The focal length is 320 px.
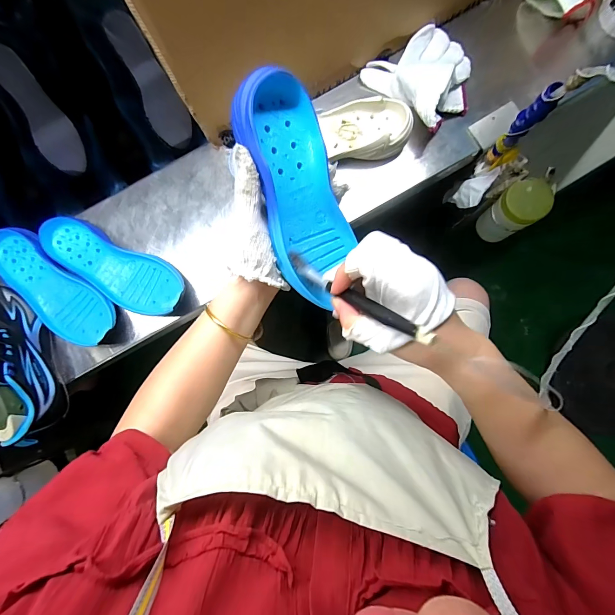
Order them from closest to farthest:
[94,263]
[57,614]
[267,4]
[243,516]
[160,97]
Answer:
[57,614] → [243,516] → [267,4] → [94,263] → [160,97]

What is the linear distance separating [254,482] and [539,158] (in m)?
1.083

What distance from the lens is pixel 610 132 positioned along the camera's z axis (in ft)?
2.323

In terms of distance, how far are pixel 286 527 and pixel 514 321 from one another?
1.342 meters

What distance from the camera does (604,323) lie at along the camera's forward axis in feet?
3.832

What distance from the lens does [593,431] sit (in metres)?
1.294

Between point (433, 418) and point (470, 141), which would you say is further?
point (470, 141)

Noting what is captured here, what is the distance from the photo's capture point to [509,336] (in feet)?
4.217

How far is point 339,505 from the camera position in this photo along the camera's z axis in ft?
0.591

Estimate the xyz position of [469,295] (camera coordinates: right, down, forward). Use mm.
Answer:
(308, -23, 617)

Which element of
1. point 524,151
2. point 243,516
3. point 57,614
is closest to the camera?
point 57,614

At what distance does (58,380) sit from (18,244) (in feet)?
0.732

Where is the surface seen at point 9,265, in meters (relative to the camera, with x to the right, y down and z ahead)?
(-0.464, -0.065, 0.504)

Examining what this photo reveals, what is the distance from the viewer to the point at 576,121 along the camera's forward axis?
0.772 meters

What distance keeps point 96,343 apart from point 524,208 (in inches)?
28.67

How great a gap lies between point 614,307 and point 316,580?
145.8cm

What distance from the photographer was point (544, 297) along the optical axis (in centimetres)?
117.5

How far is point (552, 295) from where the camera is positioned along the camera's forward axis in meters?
1.145

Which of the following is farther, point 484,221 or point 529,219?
point 484,221

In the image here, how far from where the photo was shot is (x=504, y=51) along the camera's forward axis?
1.829ft

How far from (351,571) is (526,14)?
842 mm

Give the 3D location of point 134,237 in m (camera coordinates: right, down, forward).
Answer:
(-0.283, -0.113, 0.530)

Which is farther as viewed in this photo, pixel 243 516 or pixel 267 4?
pixel 267 4
